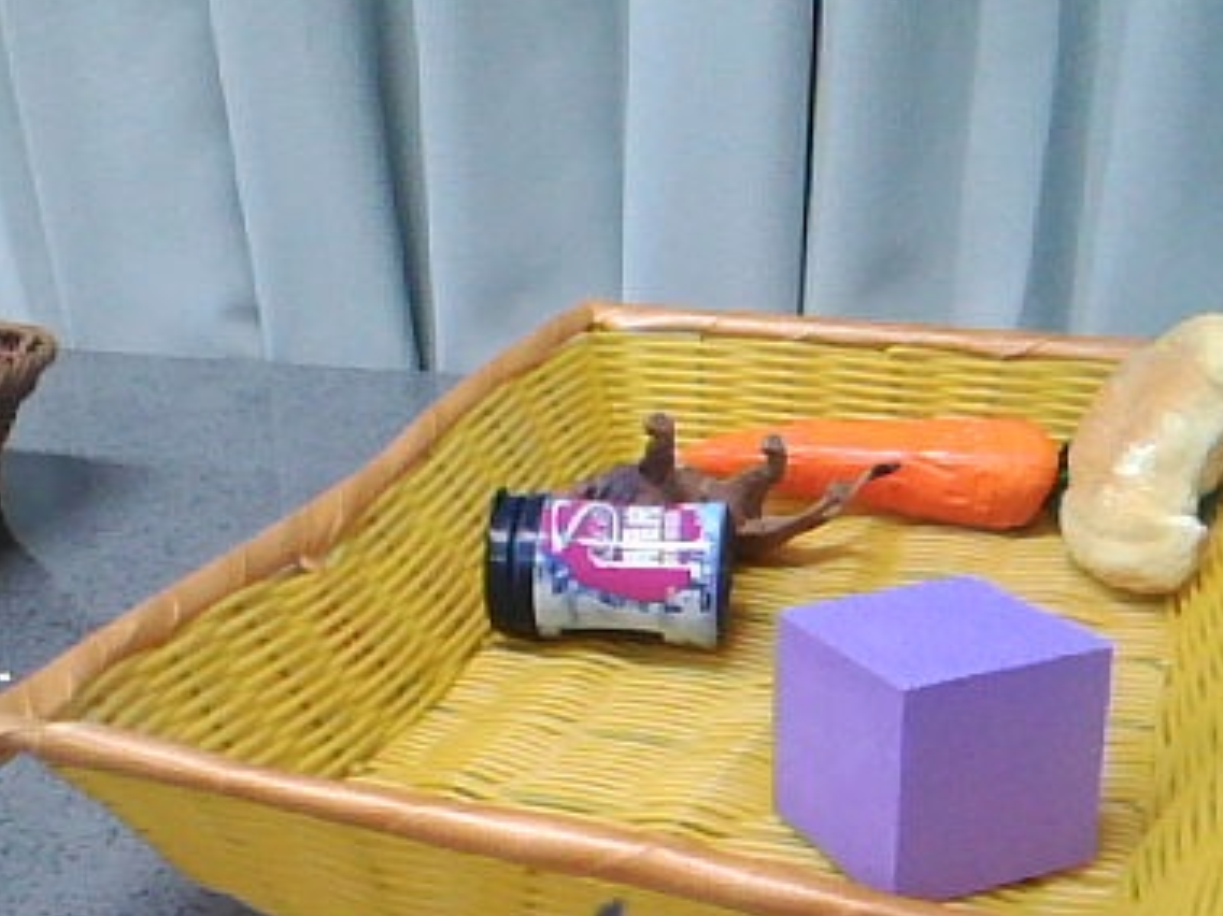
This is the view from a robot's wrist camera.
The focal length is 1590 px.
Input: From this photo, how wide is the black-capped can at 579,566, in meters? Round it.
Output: 0.04
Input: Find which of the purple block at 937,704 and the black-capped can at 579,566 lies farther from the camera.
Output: black-capped can
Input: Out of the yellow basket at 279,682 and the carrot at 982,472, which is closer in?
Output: yellow basket
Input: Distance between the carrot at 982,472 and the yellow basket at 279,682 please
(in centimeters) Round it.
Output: 29
